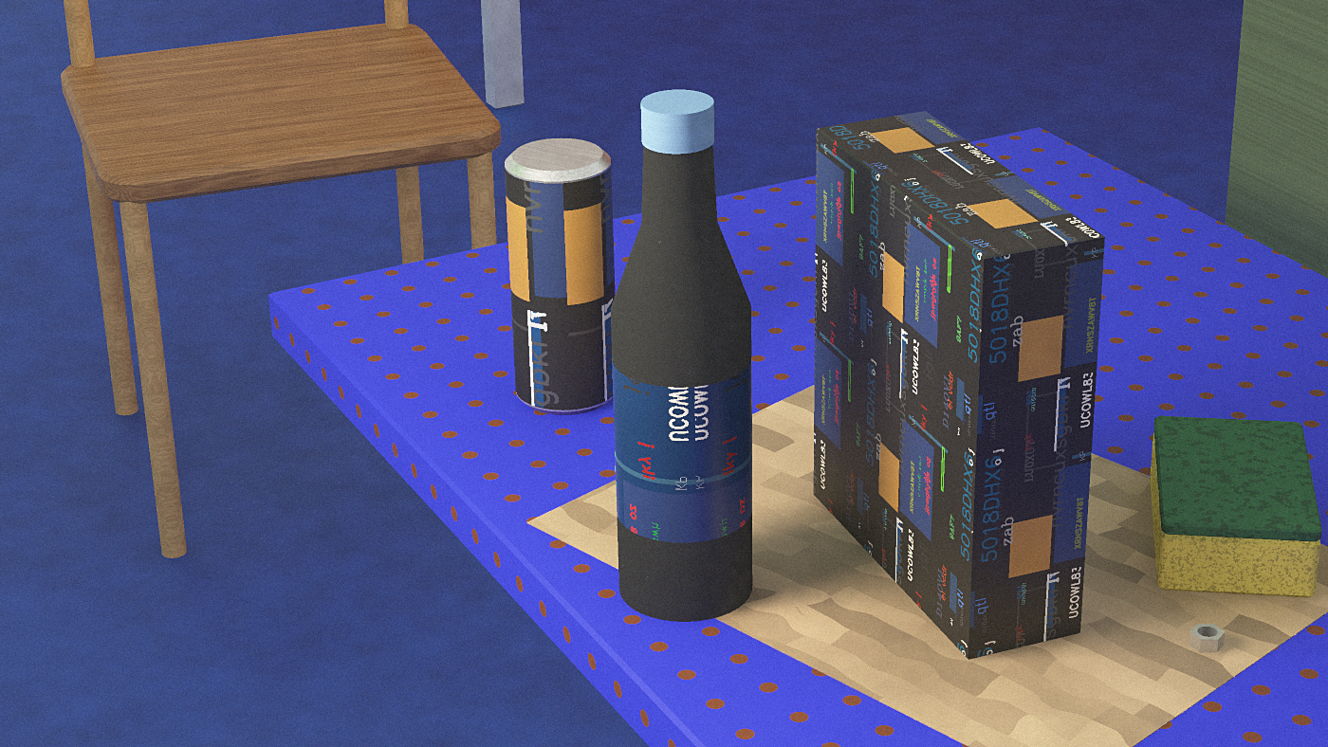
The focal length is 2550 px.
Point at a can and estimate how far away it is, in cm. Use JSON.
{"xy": [561, 274], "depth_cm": 126.4}
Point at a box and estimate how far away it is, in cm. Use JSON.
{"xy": [955, 377], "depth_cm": 104.9}
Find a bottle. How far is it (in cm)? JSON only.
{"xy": [682, 383], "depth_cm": 106.9}
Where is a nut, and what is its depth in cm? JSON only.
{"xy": [1207, 638], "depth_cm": 108.7}
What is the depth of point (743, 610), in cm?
112.7
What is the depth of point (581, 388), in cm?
129.4
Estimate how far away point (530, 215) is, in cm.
125.4
